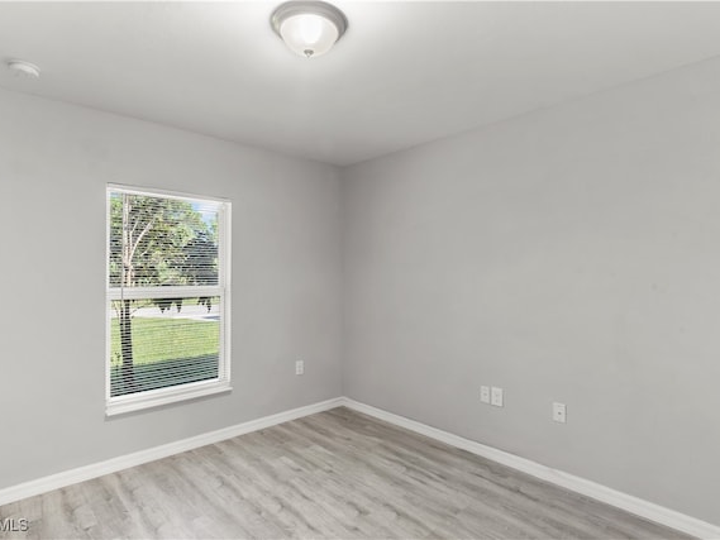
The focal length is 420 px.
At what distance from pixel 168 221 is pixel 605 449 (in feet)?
10.5

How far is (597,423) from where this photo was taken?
8.25 ft

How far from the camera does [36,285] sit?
96.5 inches

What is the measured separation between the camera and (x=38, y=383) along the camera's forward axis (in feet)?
8.07

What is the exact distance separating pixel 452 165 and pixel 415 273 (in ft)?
3.01

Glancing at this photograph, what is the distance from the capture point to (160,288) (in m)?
3.03

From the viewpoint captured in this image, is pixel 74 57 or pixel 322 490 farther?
pixel 322 490

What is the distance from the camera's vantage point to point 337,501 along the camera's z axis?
7.90 ft

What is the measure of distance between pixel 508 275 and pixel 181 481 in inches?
99.1

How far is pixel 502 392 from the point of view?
2.95 m

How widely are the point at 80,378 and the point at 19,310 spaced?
0.55 meters

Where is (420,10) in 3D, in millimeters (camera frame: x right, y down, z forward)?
(247, -1062, 1730)

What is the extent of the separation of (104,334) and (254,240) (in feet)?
4.31

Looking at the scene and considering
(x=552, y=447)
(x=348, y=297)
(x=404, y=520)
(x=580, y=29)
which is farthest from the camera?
(x=348, y=297)

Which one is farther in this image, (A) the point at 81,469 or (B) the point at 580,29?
(A) the point at 81,469

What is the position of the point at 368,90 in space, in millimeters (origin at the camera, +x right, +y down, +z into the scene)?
(51, -1059, 2480)

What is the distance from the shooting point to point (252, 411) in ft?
11.4

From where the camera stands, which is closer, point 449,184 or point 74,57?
point 74,57

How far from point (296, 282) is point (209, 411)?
129 centimetres

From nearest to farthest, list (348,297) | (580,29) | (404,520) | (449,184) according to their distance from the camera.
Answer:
(580,29) < (404,520) < (449,184) < (348,297)

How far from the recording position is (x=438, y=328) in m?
3.36

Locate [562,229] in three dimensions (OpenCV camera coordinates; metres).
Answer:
(1.27, -0.25, 2.68)

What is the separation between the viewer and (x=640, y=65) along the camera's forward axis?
87.2 inches
